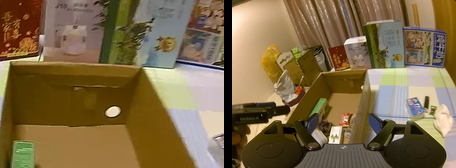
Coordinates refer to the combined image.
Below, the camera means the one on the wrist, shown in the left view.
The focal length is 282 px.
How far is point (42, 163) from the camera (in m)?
0.436
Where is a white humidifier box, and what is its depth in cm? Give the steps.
Location: (73, 17)
Edges: (45, 17), (103, 22)
Span in the image = √((103 − 45)² + (22 − 17)²) = 58 px
Physical span ≈ 13.1 cm
Depth = focal length × physical span / span in the image = 282 × 13.1 / 58 = 63.7 cm
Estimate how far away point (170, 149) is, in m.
0.348
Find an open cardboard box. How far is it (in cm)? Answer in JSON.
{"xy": [164, 123], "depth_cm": 37.0}
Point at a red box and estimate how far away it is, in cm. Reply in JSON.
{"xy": [17, 29], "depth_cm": 60.7}
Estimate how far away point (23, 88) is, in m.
0.445
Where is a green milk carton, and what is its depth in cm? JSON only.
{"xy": [150, 9], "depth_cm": 59.6}
